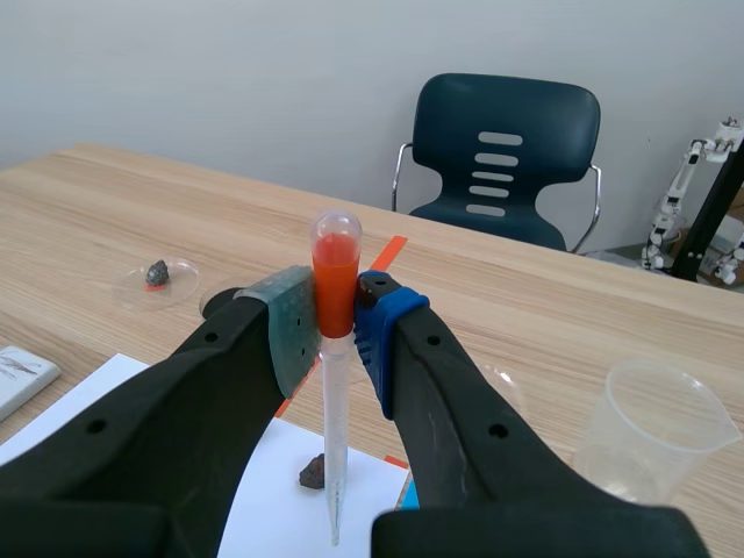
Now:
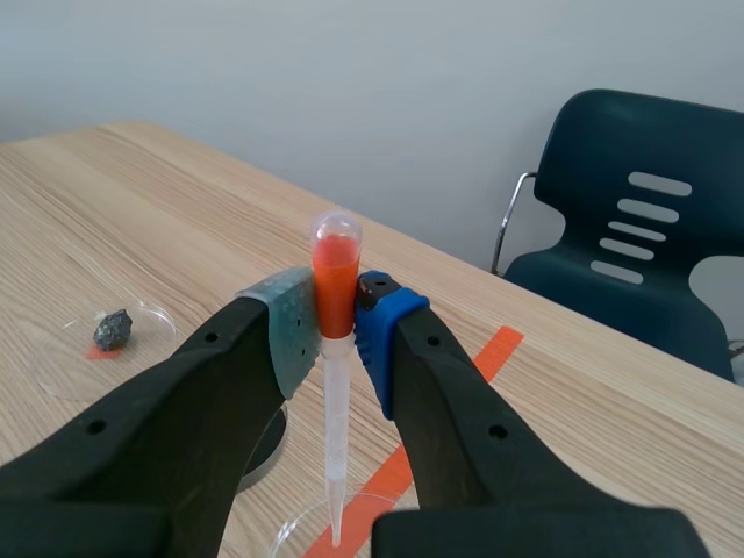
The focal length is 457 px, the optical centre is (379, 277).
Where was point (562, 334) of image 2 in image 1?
[430, 234]
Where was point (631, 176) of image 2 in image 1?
[480, 135]
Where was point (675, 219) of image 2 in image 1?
[516, 162]
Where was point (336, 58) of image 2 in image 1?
[237, 71]
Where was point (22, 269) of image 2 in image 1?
[68, 254]
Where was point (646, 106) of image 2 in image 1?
[481, 82]
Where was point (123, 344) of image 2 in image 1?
[167, 280]
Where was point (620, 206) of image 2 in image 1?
[477, 159]
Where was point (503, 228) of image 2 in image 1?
[395, 189]
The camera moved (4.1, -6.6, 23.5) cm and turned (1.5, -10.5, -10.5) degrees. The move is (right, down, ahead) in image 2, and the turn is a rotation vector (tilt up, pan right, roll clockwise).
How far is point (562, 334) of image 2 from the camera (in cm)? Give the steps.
Same point in image 1: (430, 234)
Lens distortion: small
Without the rotation = (430, 234) rotated by (-1.5, 10.5, 10.5) degrees = (523, 263)
Parallax in y = 263 - 334 = -71 px
Pixels from centre = 263 - 277 = -14 px
Depth = (focal length * move down - pixels from centre * move ahead) / parallax = (457 * (-6.6) - (-14) * 23.5) / (-71) = (-3016.2 - (-329)) / (-71) = -2687.2 / (-71) = 37.8 cm
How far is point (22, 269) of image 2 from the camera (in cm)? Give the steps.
Same point in image 1: (68, 254)
Lens distortion: small
Without the rotation = (68, 254) rotated by (-1.5, 10.5, 10.5) degrees = (185, 224)
Parallax in x = 185 - 22 = 163 px
Pixels from centre = 185 - 379 = -194 px
Depth = (focal length * move right - pixels from centre * move ahead) / parallax = (457 * 4.1 - (-194) * 23.5) / 163 = (1873.7 - (-4559)) / 163 = 6432.7 / 163 = 39.5 cm
